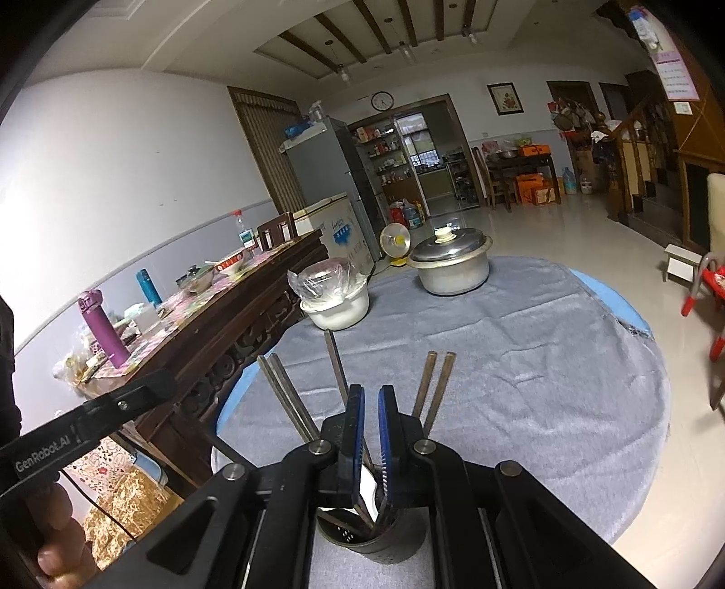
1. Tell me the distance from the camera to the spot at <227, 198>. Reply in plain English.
That's 74.8 inches.
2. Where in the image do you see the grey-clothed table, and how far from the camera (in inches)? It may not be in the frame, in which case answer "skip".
<521, 362>, 14.9 inches
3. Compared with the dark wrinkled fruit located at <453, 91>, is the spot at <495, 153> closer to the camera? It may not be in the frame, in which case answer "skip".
skip
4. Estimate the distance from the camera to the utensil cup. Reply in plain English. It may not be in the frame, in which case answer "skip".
Its depth is about 6.2 inches.
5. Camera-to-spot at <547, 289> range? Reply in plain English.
Roughly 20.0 inches.
